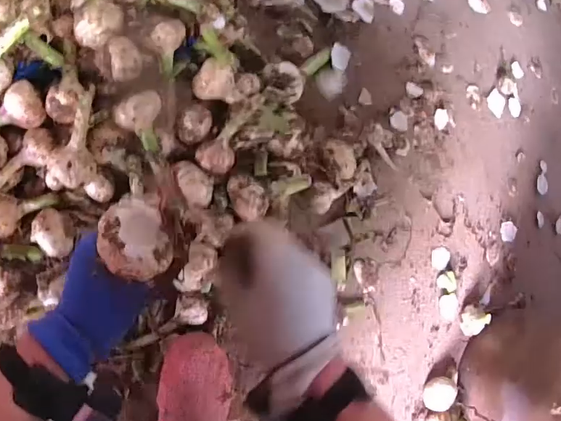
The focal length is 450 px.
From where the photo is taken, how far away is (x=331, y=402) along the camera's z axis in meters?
0.321

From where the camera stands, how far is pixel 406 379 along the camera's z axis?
62.5 centimetres

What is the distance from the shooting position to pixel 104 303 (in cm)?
31.4

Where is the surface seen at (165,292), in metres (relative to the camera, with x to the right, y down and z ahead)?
(-0.145, 0.106, 0.550)

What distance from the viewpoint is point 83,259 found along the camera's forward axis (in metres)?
0.321

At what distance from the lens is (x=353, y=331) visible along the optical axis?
604 millimetres

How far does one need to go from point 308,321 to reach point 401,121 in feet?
1.298

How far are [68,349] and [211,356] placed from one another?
0.251 metres

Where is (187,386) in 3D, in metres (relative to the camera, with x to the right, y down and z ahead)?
(-0.102, 0.209, 0.493)

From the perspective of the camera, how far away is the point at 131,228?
0.308 metres

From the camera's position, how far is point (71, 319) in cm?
30.6

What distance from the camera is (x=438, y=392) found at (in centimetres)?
59.9

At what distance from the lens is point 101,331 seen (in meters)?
0.312

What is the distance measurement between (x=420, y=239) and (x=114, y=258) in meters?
0.472

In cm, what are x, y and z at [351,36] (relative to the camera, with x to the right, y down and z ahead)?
(11.8, -25.1, 62.1)
